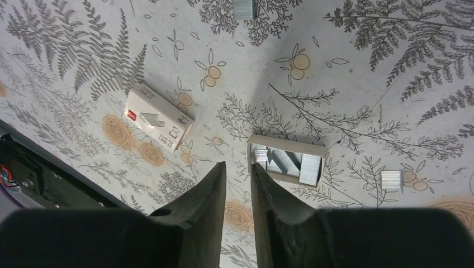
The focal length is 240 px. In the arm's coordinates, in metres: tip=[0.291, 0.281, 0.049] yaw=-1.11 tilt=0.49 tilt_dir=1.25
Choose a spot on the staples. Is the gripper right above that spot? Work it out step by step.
Staples: at (391, 181)
Going straight down, the gripper lands at: (254, 140)
Error right in the picture ≈ 0.096 m
Error up in the picture ≈ -0.020 m
Picture right, in the arm's axes = (cos(yaw), sin(yaw)) = (cos(-1.11), sin(-1.11)) = (0.445, -0.896)
Picture up, in the arm's axes = (-sin(yaw), cos(yaw)) = (0.896, 0.445)
Move = error right · picture right + error up · picture up = 0.096 · (0.445, -0.896) + (-0.020) · (0.896, 0.445) = (0.025, -0.095) m
Target = tip + move = (0.291, 0.281) + (0.025, -0.095) = (0.316, 0.186) m
Distance to move = √(0.025² + (-0.095)²) = 0.098 m
Lined up (within 0.02 m)? 0.098 ≥ 0.02, so no
